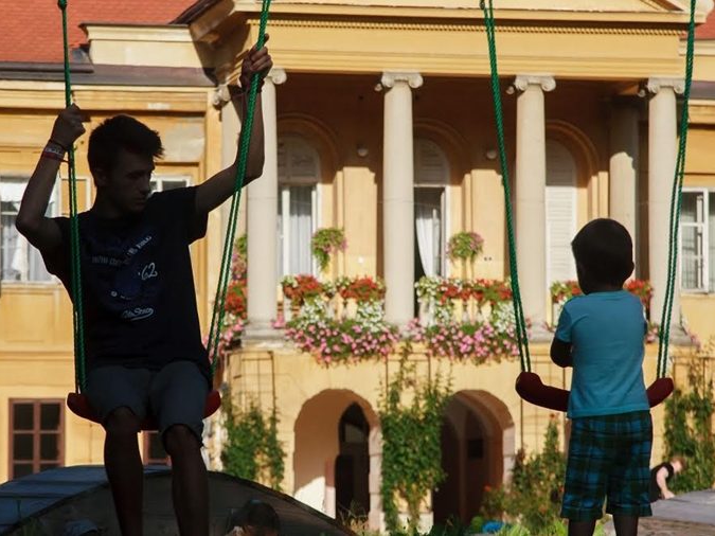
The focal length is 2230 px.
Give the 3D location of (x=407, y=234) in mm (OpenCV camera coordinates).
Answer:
(659, -442, 29566)

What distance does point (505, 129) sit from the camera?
32.3 meters

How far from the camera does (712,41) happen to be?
107 ft

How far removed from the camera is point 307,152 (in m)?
31.8

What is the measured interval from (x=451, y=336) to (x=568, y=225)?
4.26 meters

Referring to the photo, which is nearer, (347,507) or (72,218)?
(72,218)

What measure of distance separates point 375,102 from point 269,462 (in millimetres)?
6108

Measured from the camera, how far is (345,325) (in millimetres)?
29128

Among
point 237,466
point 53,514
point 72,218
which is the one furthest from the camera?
point 237,466

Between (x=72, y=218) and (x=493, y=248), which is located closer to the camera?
(x=72, y=218)

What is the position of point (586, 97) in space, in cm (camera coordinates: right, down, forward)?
(329, -245, 3217)

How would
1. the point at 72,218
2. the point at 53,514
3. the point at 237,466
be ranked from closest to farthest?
the point at 72,218
the point at 53,514
the point at 237,466

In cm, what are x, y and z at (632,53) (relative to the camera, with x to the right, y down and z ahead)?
(372, -290, 3022)

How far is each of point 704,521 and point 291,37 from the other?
1773 cm

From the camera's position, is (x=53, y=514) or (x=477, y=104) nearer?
(x=53, y=514)

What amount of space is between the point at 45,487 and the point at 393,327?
1800 cm

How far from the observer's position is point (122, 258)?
770cm

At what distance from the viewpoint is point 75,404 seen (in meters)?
7.61

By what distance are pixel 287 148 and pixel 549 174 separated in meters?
3.86

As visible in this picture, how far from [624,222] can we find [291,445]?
598 centimetres

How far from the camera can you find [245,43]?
29773mm

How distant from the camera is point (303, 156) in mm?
31788

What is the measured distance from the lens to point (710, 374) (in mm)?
30525
